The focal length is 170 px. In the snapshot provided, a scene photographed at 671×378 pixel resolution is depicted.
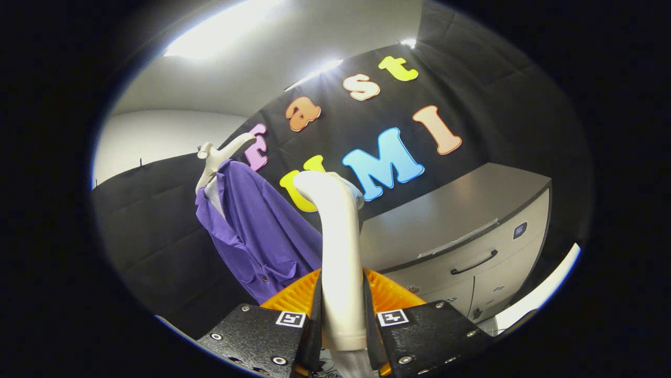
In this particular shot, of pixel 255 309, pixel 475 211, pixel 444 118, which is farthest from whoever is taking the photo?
pixel 444 118

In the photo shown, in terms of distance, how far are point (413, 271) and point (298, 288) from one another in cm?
28.7

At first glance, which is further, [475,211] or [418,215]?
[418,215]

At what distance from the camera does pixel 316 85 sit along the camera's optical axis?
0.867m

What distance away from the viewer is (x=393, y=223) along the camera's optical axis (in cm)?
48.9

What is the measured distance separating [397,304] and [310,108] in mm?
1083

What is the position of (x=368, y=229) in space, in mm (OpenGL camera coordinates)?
(87, -125, -547)

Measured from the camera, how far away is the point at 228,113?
2.328 metres

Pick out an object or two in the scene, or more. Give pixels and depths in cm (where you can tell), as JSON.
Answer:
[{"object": "dark curved handle", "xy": [474, 262]}, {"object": "white hanger", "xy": [215, 157]}, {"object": "garment steamer", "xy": [338, 247], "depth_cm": 12.4}, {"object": "black cloth wall", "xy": [157, 226]}]

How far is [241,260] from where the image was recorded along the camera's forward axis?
42.5 centimetres

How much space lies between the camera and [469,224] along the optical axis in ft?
0.930

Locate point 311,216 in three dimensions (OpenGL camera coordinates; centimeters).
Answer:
(-17.2, -13.4, -97.3)

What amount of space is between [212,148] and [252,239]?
392 millimetres

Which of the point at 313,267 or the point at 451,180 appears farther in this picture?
the point at 451,180

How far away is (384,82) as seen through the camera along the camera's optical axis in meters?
0.736

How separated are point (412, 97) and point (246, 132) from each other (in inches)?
41.92

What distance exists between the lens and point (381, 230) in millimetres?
496

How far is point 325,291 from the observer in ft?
0.329
